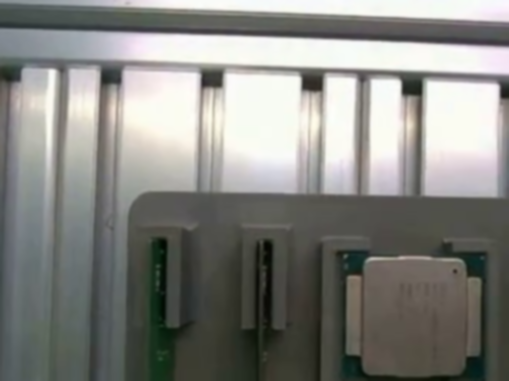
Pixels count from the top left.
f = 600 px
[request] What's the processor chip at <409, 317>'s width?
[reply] About 1.5 in.
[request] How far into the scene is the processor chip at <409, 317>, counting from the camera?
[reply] It's about 8.4 in away.
